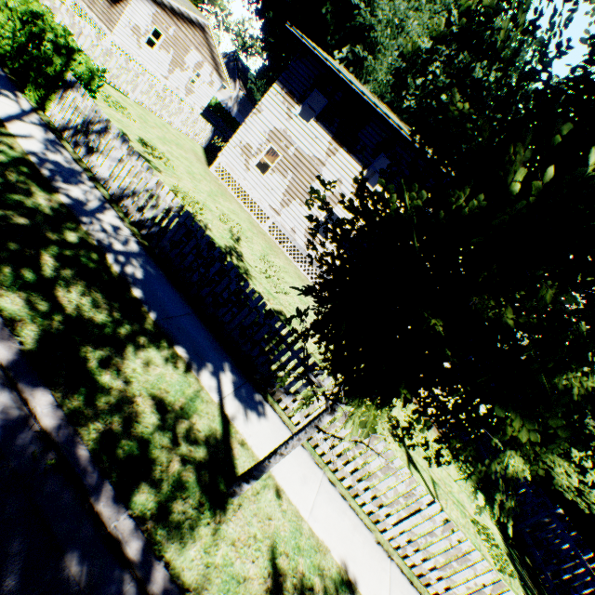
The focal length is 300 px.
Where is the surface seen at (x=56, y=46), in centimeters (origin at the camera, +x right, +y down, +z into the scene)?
(-559, -582, 689)

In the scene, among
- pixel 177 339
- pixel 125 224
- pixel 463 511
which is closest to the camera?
pixel 177 339

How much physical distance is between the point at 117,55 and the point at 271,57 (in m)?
19.4

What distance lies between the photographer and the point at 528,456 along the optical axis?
2637 millimetres

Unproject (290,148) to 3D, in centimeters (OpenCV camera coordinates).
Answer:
(-38, -809, 1612)

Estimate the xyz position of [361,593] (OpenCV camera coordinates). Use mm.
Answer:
(917, 4265, 4285)

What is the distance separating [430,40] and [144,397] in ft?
128

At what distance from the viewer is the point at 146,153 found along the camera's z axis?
1142 centimetres

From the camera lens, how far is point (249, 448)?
15.3 feet

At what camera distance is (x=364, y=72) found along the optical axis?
83.5 feet

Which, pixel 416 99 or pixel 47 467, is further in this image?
pixel 416 99

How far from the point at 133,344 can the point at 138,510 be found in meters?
2.21

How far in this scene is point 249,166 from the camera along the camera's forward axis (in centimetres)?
1694

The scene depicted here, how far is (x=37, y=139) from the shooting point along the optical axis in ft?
21.1

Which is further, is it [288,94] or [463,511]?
[288,94]

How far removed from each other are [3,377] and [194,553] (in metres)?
2.70

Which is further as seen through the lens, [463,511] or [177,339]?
[463,511]

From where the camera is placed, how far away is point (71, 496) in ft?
9.21

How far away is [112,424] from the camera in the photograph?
11.2ft

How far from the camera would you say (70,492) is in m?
2.83

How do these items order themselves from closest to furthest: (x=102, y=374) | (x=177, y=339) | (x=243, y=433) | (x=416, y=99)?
(x=102, y=374) → (x=243, y=433) → (x=177, y=339) → (x=416, y=99)

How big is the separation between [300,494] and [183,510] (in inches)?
83.6

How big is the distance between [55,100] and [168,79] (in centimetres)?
2314
